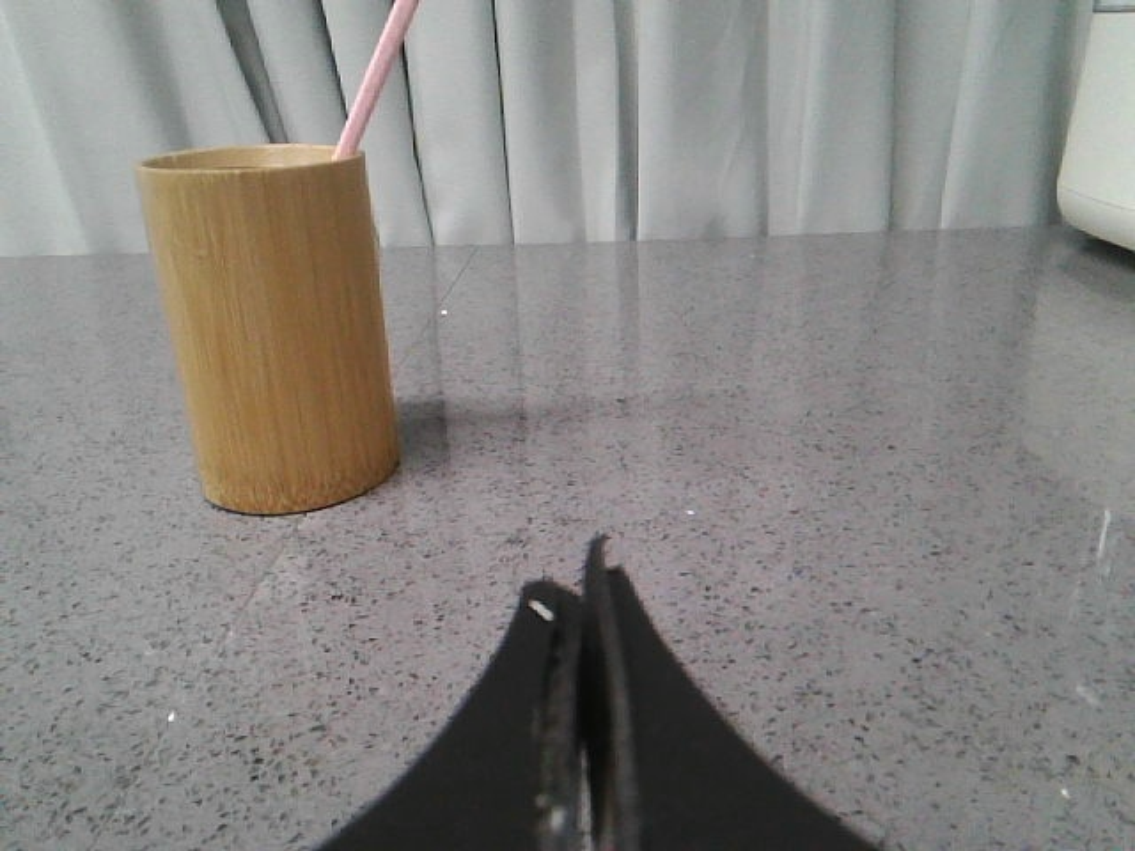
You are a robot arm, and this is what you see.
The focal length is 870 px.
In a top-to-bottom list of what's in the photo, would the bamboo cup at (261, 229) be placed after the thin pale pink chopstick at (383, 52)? Yes
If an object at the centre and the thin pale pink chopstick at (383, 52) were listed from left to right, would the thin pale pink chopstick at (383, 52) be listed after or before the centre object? Before
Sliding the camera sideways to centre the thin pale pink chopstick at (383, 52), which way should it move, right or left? Left
